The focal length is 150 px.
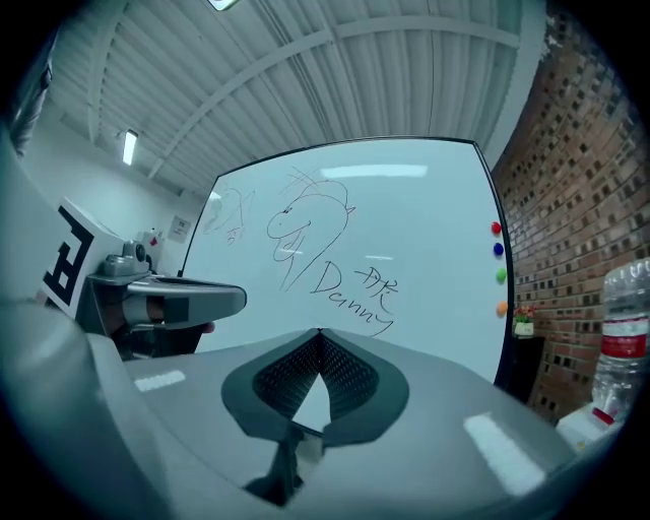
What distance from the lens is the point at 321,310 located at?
0.339 m

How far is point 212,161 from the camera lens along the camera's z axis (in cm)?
199.3

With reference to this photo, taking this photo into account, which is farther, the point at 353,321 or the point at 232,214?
the point at 232,214

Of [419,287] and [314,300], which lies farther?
[314,300]

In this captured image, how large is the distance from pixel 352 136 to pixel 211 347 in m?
2.109

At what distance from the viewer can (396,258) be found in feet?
1.033

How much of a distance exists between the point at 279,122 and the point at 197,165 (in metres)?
1.878

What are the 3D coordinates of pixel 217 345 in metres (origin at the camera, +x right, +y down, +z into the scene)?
(-0.355, 0.303, 0.411)

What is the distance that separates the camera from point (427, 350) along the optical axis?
0.244m

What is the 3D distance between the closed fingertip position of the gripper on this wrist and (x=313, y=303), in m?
0.251

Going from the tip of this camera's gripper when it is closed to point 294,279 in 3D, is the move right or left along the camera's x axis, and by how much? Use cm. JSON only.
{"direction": "left", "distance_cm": 6.8}

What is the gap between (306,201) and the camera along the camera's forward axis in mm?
439

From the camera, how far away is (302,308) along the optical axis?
355mm

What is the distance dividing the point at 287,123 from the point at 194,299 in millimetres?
2010

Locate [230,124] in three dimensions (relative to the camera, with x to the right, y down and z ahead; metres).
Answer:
(-1.141, -1.601, 1.352)

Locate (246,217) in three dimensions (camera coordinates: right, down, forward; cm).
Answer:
(-28.2, -13.8, 51.6)

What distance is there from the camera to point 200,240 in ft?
1.981

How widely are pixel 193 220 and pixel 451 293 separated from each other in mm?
4333

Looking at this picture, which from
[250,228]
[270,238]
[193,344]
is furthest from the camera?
[250,228]

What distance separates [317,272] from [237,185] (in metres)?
0.579

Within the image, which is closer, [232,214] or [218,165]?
[232,214]

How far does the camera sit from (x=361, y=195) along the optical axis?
1.262 ft

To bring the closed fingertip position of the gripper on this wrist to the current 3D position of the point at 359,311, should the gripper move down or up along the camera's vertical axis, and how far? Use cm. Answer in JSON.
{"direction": "down", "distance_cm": 6.6}

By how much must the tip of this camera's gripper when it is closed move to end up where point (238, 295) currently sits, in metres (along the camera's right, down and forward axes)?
(-0.077, -0.014, 0.030)

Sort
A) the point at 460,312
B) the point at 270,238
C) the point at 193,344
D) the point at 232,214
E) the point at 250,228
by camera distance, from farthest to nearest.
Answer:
the point at 232,214 → the point at 250,228 → the point at 270,238 → the point at 460,312 → the point at 193,344

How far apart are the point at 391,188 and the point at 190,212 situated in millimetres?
4186

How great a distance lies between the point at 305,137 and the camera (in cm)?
156.4
